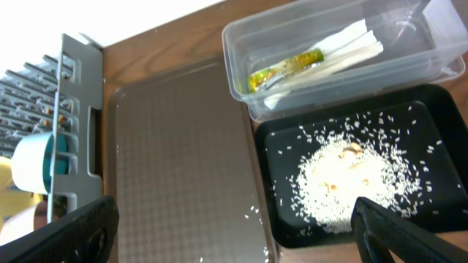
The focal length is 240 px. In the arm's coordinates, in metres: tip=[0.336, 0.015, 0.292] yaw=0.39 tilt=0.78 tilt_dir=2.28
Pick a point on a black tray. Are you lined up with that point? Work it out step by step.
Black tray: pixel (434, 110)
Where the gripper would land if lowered vertically: (288, 207)
Offset right in the picture ≈ 0.215 m
Offset up in the picture ≈ 0.136 m
Picture right, in the arm's axes = (cos(yaw), sin(yaw)) = (cos(0.39), sin(0.39)) = (0.925, 0.380)
Picture up, in the arm's axes = (-sin(yaw), cos(yaw)) = (-0.380, 0.925)
Move = offset right · picture right + offset up · picture up = 0.215 · (0.925, 0.380) + 0.136 · (-0.380, 0.925) = (0.147, 0.208) m
New position = tip + move = (0.336, 0.015) + (0.147, 0.208) = (0.483, 0.223) m
Distance to move = √(0.147² + 0.208²) = 0.255 m
Lined up (within 0.02 m)? 0.255 ≥ 0.02, so no
